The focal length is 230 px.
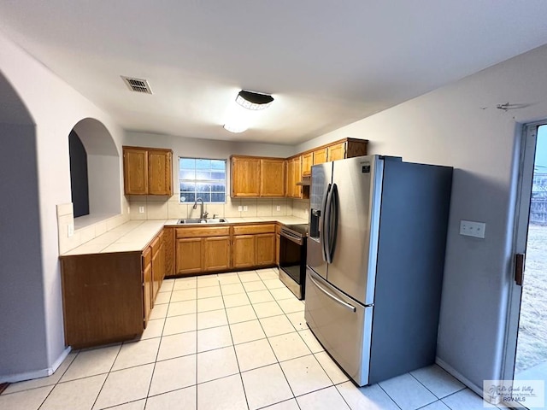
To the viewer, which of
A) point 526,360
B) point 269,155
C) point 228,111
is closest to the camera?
point 526,360

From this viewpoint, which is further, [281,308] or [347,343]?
[281,308]

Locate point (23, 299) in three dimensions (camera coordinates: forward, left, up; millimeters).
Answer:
(1733, 1896, -716)

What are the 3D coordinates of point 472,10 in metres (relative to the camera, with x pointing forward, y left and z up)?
(1.18, -1.02, 1.00)

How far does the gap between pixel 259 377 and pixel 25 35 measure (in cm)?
286

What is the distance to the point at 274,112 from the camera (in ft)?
9.08

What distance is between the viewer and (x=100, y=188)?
334 centimetres

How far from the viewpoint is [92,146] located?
3211mm

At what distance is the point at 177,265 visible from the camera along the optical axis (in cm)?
363

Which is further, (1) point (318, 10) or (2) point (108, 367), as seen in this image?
(2) point (108, 367)

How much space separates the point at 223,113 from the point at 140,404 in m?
2.81

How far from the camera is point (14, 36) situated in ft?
4.74

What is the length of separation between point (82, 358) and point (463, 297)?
128 inches

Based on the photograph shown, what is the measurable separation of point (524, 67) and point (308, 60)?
143 cm

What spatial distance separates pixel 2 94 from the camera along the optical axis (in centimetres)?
149

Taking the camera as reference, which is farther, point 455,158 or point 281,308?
point 281,308

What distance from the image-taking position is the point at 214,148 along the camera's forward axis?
14.1ft

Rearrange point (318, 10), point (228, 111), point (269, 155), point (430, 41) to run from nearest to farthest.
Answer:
1. point (318, 10)
2. point (430, 41)
3. point (228, 111)
4. point (269, 155)

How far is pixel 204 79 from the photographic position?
1984 millimetres

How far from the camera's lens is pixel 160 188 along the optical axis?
150 inches

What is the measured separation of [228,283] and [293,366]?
1.86 m

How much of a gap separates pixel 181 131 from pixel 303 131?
1.98m

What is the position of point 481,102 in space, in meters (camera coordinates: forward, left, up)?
(1.74, -1.59, 0.79)
